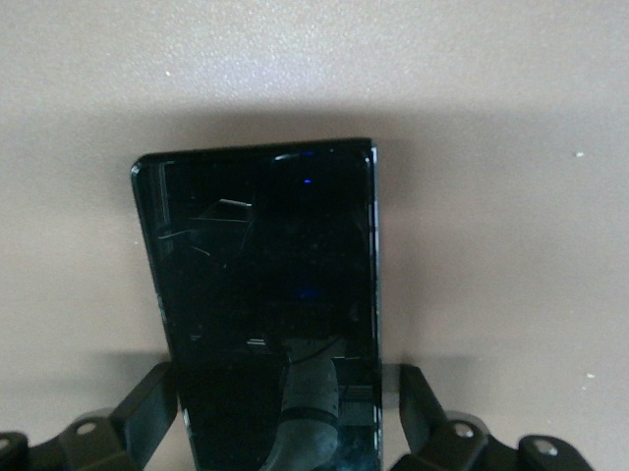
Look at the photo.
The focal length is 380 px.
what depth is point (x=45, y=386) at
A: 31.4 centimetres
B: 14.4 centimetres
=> B: 14.4 centimetres
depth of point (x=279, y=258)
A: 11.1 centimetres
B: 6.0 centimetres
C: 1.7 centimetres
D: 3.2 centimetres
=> A: 11.1 centimetres
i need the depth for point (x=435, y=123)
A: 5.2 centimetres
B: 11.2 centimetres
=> B: 11.2 centimetres
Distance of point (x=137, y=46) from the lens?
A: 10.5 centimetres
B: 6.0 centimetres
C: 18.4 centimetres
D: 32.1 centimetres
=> A: 10.5 centimetres
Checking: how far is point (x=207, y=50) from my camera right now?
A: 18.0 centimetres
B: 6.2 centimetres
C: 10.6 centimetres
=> C: 10.6 centimetres
